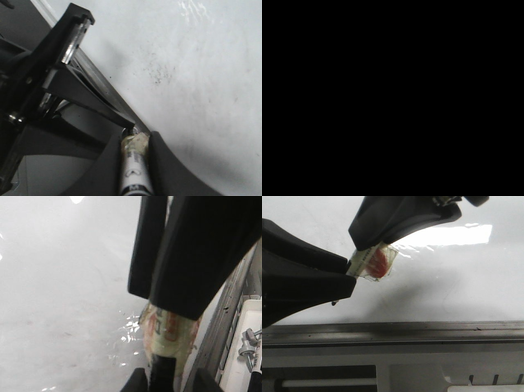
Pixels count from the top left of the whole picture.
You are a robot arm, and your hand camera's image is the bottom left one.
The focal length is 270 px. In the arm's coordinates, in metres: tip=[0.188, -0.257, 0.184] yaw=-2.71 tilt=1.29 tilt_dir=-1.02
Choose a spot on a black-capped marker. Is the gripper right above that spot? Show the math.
Black-capped marker: pixel (260, 362)
Spot straight below the gripper: (168, 388)
Error right in the image ≈ 0.050 m
Error up in the image ≈ 0.193 m
Image right, in the arm's axes = (cos(yaw), sin(yaw)) = (cos(-2.71), sin(-2.71)) = (-0.908, -0.418)
Image up, in the arm's axes = (-sin(yaw), cos(yaw)) = (0.418, -0.908)
Move = error right × image right + error up × image up = 0.050 × (-0.908, -0.418) + 0.193 × (0.418, -0.908) = (0.035, -0.196) m
Target = tip + move = (0.188, -0.257) + (0.035, -0.196) = (0.223, -0.453) m
Distance to move = √(0.035² + (-0.196)²) = 0.199 m
Lined up (within 0.02 m)? 0.199 ≥ 0.02, so no
